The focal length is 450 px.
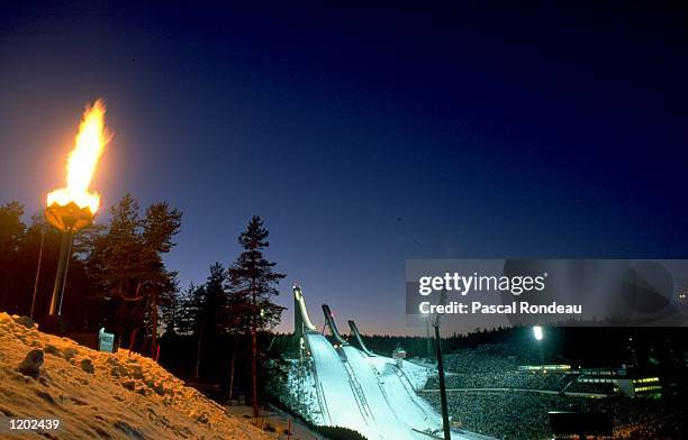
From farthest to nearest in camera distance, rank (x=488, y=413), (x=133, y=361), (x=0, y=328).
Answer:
(x=488, y=413), (x=133, y=361), (x=0, y=328)

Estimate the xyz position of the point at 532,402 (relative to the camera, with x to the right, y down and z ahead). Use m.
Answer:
(23.10, 22.41, 55.62)

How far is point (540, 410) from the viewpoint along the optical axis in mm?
52062

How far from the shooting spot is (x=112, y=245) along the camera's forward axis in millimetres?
40938

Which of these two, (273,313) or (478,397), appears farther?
(478,397)

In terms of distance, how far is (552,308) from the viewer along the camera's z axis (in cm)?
3334

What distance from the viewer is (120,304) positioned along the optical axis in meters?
42.6

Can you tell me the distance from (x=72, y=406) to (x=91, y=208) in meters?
11.7

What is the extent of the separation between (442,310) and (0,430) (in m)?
21.5

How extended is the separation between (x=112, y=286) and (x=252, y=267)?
12.6 metres

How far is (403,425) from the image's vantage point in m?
55.8

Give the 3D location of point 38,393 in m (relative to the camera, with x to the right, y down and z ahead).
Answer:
(-5.42, 3.09, 8.05)

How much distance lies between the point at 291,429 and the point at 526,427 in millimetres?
26748

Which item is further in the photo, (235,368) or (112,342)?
(235,368)

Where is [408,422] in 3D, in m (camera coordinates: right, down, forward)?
(8.31, 26.10, 58.31)

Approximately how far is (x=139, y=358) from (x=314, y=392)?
2102 inches

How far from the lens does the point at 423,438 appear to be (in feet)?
161

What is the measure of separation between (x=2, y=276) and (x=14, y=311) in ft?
12.5

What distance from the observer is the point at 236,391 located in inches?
2080

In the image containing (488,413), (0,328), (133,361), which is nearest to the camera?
(0,328)

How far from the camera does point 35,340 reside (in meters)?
11.9

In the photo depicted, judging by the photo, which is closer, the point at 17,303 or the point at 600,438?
the point at 600,438

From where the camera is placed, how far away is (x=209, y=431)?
44.2ft
